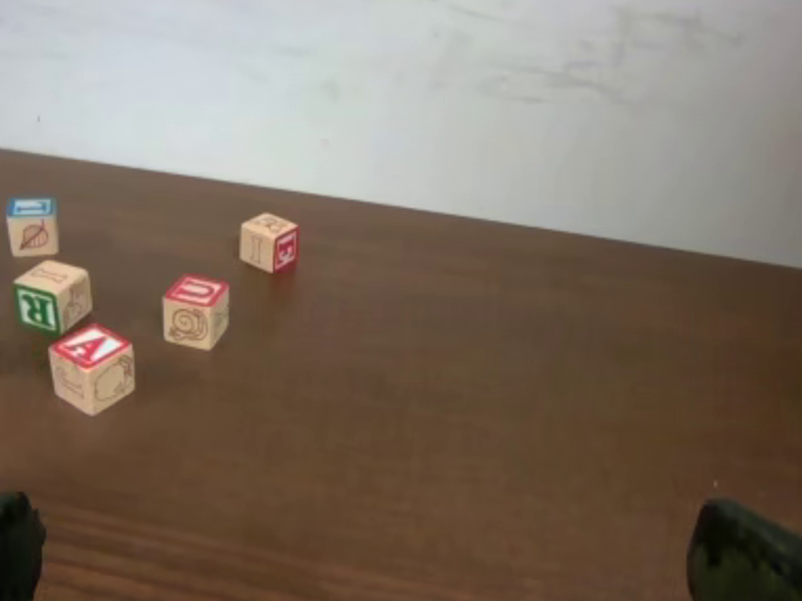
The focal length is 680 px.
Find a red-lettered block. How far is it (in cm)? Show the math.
Location: (95, 354)
Edges: (54, 390), (131, 346)
Size in the image = √((131 - 54)² + (390 - 346)²) = 89 px
True size ≈ 4.6 cm
Depth = focal length × true size / size in the image = 680 × 4.6 / 89 = 35.1 cm
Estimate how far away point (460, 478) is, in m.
0.342
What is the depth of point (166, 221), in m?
0.550
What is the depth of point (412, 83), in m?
0.578
